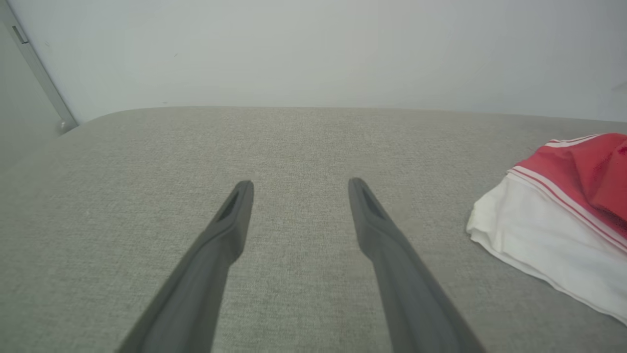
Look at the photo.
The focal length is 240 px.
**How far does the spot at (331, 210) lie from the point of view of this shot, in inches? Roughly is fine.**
8 in

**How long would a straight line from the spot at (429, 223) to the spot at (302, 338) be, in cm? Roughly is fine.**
13 cm

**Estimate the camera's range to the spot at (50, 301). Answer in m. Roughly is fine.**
0.14 m

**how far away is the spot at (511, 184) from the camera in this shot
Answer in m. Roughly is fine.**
0.19 m

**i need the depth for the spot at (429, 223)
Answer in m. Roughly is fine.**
0.19 m

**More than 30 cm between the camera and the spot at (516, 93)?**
yes

